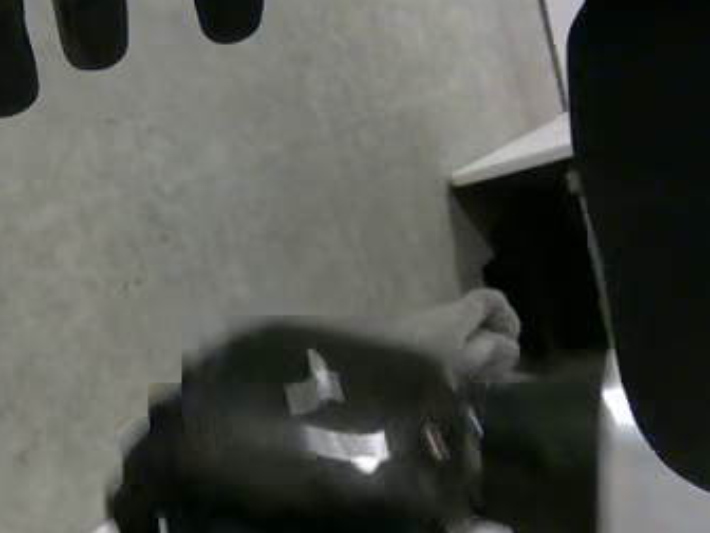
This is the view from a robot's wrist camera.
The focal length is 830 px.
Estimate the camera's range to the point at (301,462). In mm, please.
191
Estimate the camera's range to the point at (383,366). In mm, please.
217
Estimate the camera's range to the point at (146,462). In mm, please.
199
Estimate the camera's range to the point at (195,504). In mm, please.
189
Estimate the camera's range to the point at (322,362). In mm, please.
212
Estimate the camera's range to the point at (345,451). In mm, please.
193
